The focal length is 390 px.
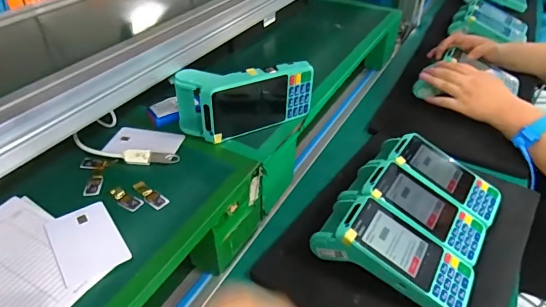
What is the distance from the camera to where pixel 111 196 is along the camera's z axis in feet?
1.309

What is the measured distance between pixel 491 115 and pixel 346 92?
0.855 feet

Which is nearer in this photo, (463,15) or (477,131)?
(477,131)

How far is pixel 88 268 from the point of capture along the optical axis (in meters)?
0.331

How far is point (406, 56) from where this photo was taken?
0.894 m

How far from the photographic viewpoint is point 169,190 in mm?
413

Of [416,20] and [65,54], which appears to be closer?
[65,54]

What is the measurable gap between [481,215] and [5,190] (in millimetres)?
551

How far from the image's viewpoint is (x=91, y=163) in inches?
17.37

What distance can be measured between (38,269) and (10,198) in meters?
0.104

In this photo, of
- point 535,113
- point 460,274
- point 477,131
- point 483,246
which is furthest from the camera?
point 477,131

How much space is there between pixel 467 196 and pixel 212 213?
0.332 m

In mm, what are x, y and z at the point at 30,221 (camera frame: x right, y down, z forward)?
(-231, 64, 369)

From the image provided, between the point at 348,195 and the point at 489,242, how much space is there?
0.584 ft

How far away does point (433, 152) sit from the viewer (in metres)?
0.543

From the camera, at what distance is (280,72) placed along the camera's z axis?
18.49 inches

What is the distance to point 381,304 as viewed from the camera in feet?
1.376

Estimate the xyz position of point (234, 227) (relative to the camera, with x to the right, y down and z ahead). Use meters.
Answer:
(-0.045, 0.085, 0.447)

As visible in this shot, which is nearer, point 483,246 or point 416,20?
point 483,246

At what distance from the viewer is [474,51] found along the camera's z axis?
769 mm

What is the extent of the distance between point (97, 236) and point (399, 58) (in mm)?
761

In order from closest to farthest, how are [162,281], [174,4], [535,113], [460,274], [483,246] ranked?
[162,281], [460,274], [483,246], [535,113], [174,4]

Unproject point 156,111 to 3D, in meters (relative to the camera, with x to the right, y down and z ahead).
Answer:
(-0.149, -0.053, 0.497)
